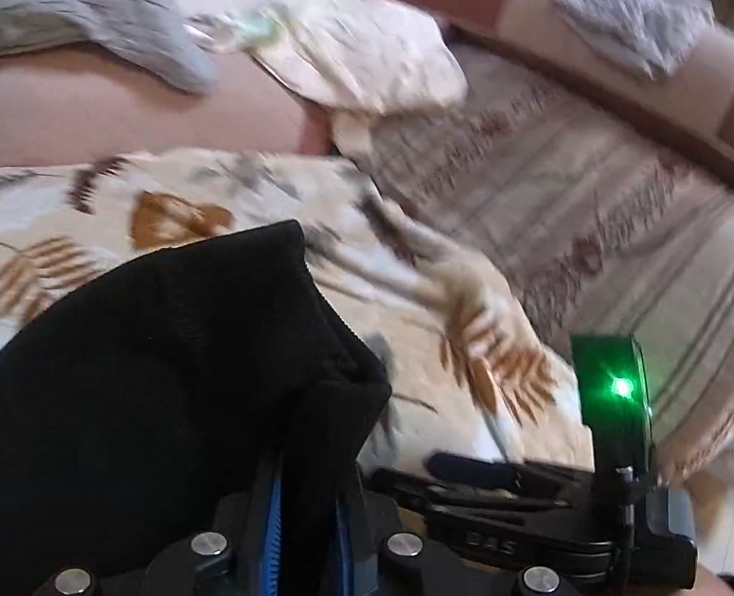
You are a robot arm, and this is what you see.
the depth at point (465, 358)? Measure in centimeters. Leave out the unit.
40.0

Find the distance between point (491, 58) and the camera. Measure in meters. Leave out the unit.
0.717

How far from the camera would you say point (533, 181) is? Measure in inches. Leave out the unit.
22.8

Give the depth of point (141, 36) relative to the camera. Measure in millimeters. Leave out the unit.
466

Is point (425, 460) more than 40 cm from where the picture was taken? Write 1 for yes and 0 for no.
0

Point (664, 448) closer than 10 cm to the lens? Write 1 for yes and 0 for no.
0

